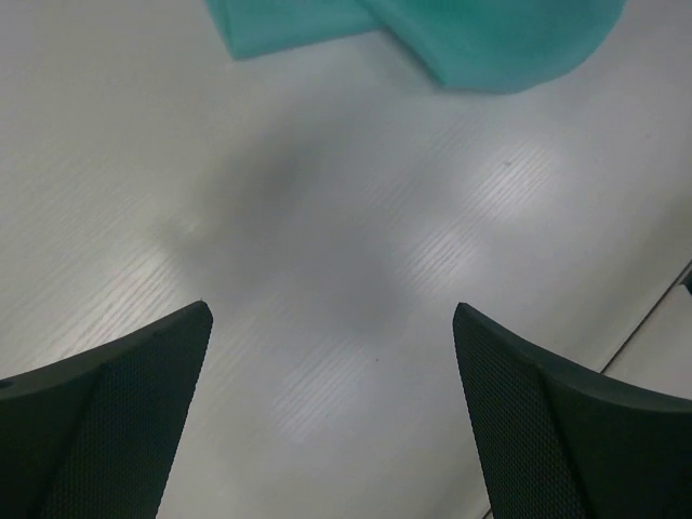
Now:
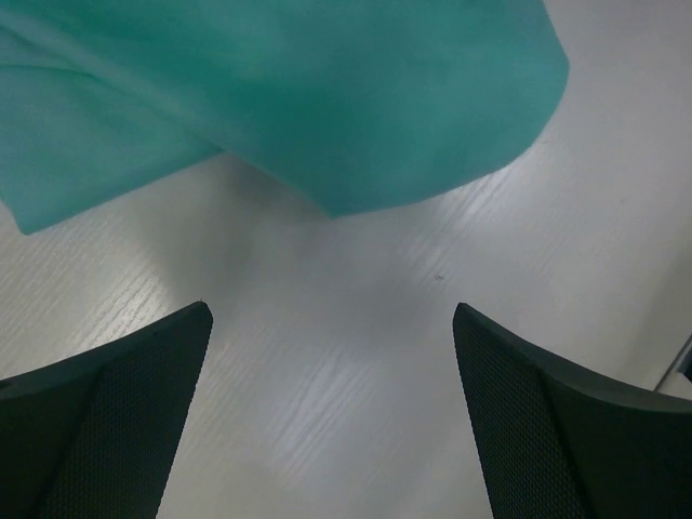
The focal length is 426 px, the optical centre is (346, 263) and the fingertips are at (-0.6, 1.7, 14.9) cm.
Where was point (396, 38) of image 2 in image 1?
out of view
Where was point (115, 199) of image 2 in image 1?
[300, 48]
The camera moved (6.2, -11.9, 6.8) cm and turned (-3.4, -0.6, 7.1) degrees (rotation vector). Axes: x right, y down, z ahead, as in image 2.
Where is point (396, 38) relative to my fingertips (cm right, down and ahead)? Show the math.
Match in image 1: out of view, so can't triangulate
Estimated depth ≈ 22.1 cm
Right of the camera = (x - centre x) * depth / focal length = (396 - 346) * 22.1 / 426 = 2.6 cm
Down from the camera = (y - centre y) * depth / focal length = (38 - 263) * 22.1 / 426 = -11.7 cm
From the fingertips = (right, down, depth) - fingertips = (2.6, -11.7, 22.1) - (-0.6, 1.7, 14.9) = (3.2, -13.4, 7.2) cm
Would the fingertips close on that exact spot? no
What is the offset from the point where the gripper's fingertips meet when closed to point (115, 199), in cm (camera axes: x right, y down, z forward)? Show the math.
Match in image 1: (300, 48)
Lens distortion: small
With the camera's turn undone = (300, 48) rotated by (3.4, 0.6, -7.1) degrees = (274, 23)
Disparity in y = 23 - 199 = -176 px
Pixels from centre = 23 - 263 = -240 px
Depth = (focal length * move down - pixels from centre * move ahead) / disparity = (426 * (-11.9) - (-240) * 6.8) / (-176) = (-5069.4 - (-1632)) / (-176) = -3437.4 / (-176) = 19.5 cm
Right of the camera = (x - centre x) * depth / focal length = (115 - 346) * 19.5 / 426 = -10.6 cm
Down from the camera = (y - centre y) * depth / focal length = (199 - 263) * 19.5 / 426 = -2.9 cm
From the fingertips = (right, down, depth) - fingertips = (-10.6, -2.9, 19.5) - (-0.6, 1.7, 14.9) = (-10.0, -4.6, 4.6) cm
Would the fingertips close on that exact spot? no
